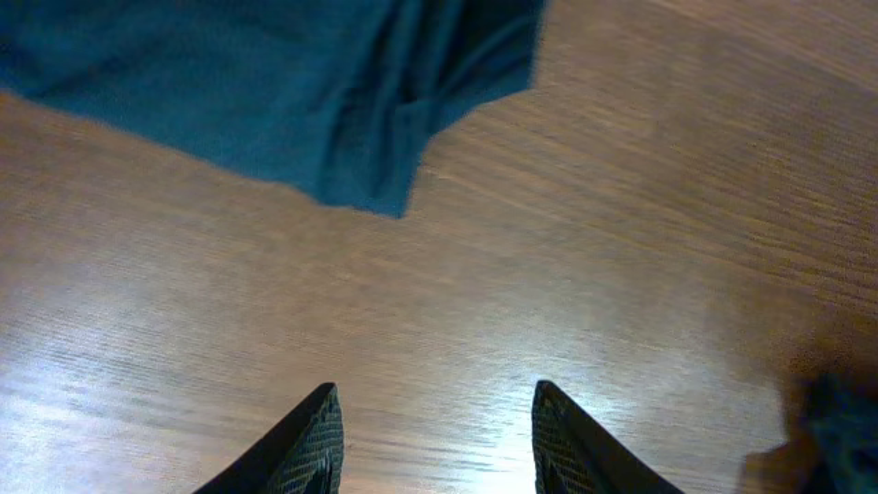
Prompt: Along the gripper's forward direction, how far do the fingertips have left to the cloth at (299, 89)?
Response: Close to 88 mm.

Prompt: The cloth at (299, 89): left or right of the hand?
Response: From what I can see, left.

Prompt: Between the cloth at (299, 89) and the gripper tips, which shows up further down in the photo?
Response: In the photo, the gripper tips appear further down.

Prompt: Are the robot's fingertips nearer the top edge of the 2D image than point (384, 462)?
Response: Yes.

